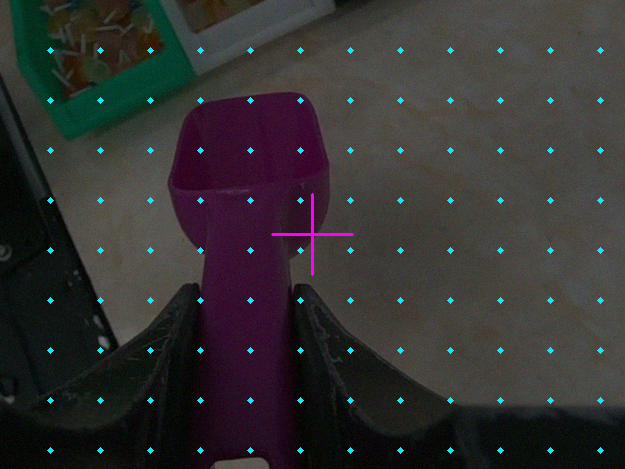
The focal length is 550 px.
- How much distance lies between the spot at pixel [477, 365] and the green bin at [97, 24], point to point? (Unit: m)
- 0.411 metres.
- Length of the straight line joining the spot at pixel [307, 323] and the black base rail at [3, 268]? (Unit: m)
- 0.389 metres.
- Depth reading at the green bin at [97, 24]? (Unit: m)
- 0.462 metres.
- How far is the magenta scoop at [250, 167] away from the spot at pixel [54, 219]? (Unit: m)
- 0.272 metres.
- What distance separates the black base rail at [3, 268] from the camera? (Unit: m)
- 0.415 metres.
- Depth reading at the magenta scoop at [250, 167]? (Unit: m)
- 0.234 metres.
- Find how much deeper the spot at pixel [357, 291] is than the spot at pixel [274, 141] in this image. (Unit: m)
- 0.124 metres.
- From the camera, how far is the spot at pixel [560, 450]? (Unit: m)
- 0.034 metres.
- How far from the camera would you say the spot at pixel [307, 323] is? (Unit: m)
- 0.114 metres.
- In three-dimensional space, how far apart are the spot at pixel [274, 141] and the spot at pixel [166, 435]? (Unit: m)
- 0.176 metres.
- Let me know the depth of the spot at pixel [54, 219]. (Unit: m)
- 0.432 metres.
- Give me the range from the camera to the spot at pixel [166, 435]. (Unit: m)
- 0.076 metres.
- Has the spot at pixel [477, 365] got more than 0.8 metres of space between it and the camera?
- Nope.
